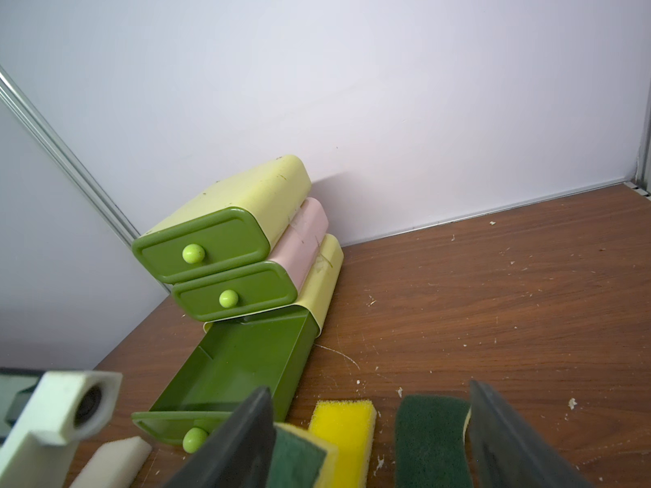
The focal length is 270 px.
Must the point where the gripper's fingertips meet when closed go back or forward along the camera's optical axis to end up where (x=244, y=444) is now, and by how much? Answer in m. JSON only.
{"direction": "back", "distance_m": 0.020}

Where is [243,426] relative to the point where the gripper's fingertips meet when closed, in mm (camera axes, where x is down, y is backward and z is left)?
(-6, 20, 34)

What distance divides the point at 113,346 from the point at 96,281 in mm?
162

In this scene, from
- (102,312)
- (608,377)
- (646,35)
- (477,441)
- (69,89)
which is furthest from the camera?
(102,312)

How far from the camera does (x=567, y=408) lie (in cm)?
23.2

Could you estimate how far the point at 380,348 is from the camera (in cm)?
38.4

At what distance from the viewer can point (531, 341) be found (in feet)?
0.981

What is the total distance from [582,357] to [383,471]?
0.239 m

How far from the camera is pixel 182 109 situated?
24.54 inches

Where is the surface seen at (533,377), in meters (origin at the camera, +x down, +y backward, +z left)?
(0.135, -0.267, -0.224)

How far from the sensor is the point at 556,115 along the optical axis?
0.423m

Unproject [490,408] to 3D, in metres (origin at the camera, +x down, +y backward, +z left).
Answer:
(0.045, -0.074, -0.048)

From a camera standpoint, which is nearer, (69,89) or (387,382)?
(387,382)

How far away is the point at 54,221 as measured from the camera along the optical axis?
741mm

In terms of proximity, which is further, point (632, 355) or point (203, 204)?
point (203, 204)

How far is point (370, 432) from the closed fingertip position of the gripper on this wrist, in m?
0.243

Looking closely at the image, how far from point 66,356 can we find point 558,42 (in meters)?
1.129

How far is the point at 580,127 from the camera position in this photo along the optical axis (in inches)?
16.58

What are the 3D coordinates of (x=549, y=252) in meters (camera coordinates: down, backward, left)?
(0.013, -0.395, -0.359)

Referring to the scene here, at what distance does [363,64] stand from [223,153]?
35.5 centimetres

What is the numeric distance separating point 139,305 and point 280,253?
2.197ft

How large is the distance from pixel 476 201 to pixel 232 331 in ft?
1.754

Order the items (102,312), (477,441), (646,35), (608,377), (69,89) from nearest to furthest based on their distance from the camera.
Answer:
1. (477,441)
2. (608,377)
3. (646,35)
4. (69,89)
5. (102,312)

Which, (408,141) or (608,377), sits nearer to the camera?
(608,377)

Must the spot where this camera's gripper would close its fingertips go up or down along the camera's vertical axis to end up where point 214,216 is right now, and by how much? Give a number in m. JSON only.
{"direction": "up", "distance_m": 0.082}

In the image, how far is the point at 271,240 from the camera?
1.194 feet

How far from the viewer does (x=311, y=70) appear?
0.497 meters
